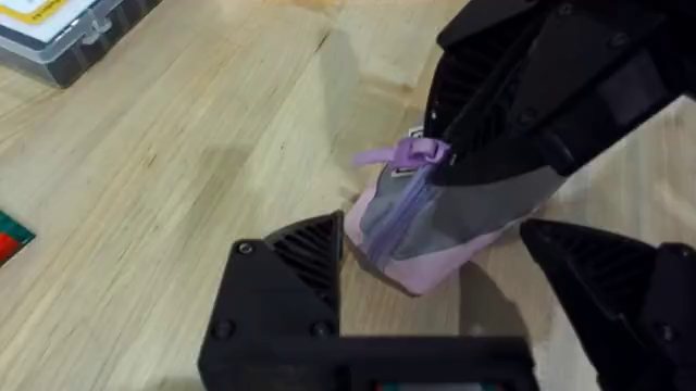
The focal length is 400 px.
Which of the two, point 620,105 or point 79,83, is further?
point 79,83

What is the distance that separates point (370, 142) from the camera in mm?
306

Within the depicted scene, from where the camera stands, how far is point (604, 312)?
0.484ft

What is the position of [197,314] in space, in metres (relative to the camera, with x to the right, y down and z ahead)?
(-0.085, 0.066, 0.227)

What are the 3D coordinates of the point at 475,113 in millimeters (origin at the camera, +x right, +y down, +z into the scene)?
(61, -40, 184)

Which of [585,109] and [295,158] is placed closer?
[585,109]

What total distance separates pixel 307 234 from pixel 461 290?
135 millimetres

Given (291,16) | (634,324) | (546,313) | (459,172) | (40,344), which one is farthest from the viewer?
(291,16)

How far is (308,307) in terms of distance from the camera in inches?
5.24

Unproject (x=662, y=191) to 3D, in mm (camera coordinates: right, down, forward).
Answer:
(268, -7, 333)

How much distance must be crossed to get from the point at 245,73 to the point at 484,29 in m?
0.197

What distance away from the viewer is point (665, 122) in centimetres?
37.5

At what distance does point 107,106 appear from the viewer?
28.2 centimetres

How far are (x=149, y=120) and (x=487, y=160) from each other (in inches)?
9.18

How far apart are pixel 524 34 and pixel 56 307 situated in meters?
0.275

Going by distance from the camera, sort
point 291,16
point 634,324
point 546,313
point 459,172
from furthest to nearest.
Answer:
point 291,16 → point 546,313 → point 459,172 → point 634,324

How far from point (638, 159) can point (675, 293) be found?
261 millimetres

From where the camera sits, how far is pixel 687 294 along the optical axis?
138 mm

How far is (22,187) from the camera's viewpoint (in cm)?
24.4

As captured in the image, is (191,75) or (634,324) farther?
(191,75)

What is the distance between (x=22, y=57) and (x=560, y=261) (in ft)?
1.118

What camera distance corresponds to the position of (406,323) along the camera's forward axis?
0.245 metres

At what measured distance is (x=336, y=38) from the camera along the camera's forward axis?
35.4cm
